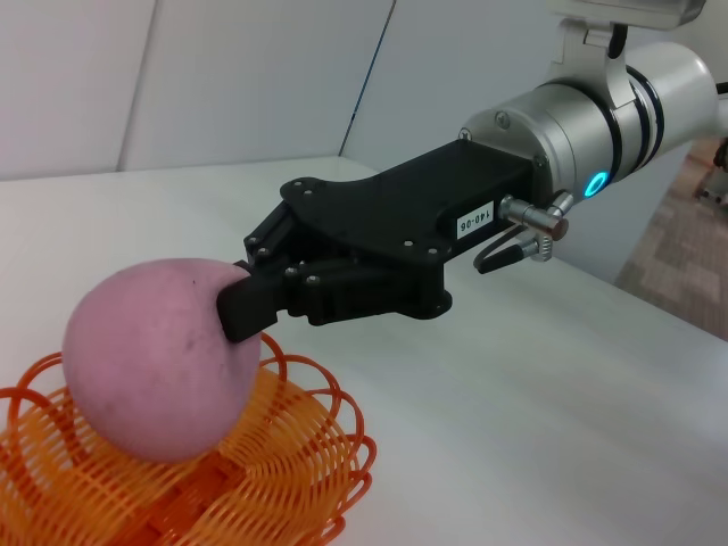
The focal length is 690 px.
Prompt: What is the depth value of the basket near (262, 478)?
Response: About 0.299 m

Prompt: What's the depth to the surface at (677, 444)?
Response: About 0.492 m

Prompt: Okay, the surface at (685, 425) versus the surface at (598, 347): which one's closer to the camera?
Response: The surface at (685, 425)

